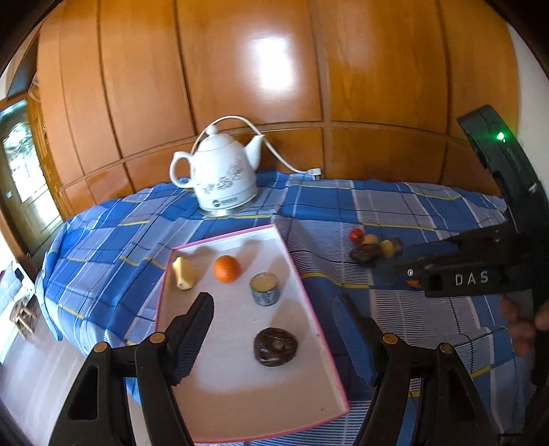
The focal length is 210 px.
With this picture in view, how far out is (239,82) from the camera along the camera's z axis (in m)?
0.446

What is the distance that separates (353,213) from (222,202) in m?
0.277

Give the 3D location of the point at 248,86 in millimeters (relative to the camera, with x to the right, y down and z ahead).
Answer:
(-65, -408, 451)

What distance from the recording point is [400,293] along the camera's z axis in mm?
245

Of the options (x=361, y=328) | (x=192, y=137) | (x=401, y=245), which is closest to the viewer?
(x=361, y=328)

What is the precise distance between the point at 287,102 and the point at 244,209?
1.010 feet

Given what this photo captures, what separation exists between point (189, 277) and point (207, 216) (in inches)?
8.20

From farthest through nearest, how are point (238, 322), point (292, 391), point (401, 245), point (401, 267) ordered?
point (401, 245) > point (238, 322) > point (292, 391) > point (401, 267)

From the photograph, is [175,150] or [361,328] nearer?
[361,328]

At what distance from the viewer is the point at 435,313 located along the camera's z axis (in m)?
0.207

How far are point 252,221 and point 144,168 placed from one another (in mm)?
563

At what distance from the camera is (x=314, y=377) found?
7.01 inches

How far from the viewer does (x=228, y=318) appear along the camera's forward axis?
0.250 meters

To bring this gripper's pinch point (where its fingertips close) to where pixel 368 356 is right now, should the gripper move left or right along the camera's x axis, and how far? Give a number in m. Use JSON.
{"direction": "right", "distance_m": 0.037}

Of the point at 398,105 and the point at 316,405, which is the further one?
the point at 398,105

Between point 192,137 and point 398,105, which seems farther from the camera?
point 192,137

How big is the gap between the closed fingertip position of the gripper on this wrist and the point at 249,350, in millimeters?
124

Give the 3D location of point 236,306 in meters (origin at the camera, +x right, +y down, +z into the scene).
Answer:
(-0.047, 0.088, 0.263)

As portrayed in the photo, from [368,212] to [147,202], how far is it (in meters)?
0.661

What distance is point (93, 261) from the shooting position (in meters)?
0.396

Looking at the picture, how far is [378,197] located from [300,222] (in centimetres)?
22.2

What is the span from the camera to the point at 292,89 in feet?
1.448

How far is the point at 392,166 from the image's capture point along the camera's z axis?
51.2cm

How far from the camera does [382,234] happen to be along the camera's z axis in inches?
13.81

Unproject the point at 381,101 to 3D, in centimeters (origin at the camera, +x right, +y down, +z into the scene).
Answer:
(28.1, -35.8, 40.7)

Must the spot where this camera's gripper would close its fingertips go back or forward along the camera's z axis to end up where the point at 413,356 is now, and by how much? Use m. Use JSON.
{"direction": "back", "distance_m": 0.070}

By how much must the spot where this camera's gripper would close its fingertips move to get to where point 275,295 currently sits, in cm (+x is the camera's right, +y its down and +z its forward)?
(0.3, 3.5, 12.4)
